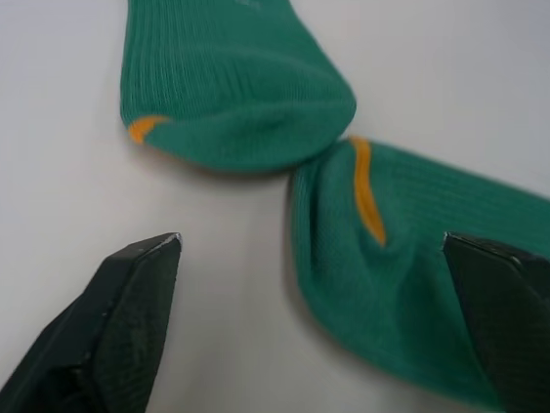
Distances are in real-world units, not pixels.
- What's the straight distance from the point at (502, 286) over to the point at (336, 293)? Use a full sentence.
- The direct distance between the point at (502, 286) and the point at (336, 293) works out to 1.4 inches.
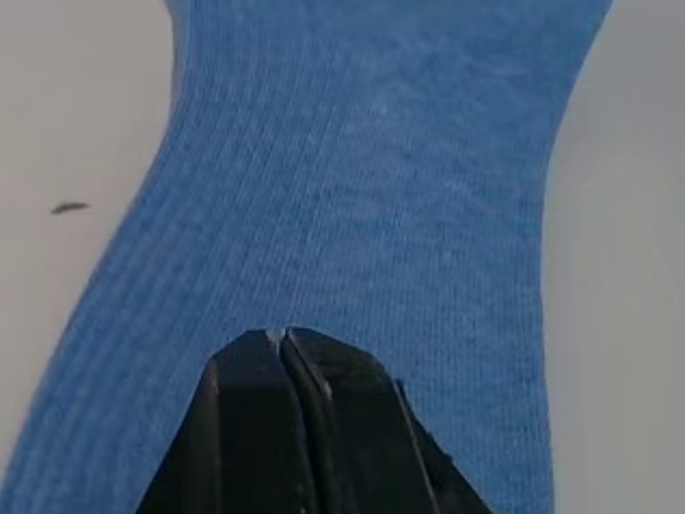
- What's the straight distance from the point at (292, 42) over to the point at (135, 221)? Use a full sentence.
- The direct distance between the point at (292, 42) and the point at (135, 221) works out to 2.4 inches.
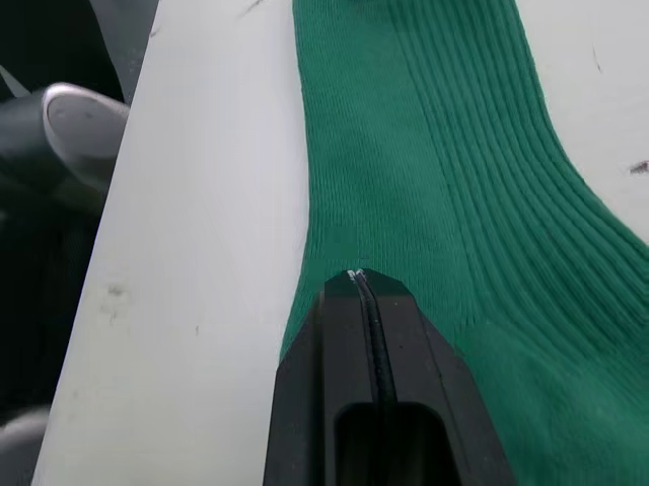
- What's the straight distance from the point at (76, 90) over to the point at (147, 71)? Use a full sentence.
- The direct distance between the point at (76, 90) and the point at (147, 71) works out to 7.4 inches.
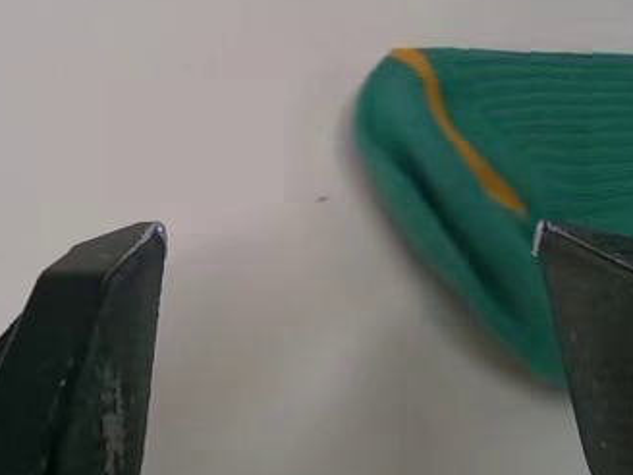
- What's the straight distance from the point at (126, 296) over to the point at (558, 172)? Use a full sentence.
- The direct distance between the point at (126, 296) and the point at (558, 172) works out to 3.5 inches.
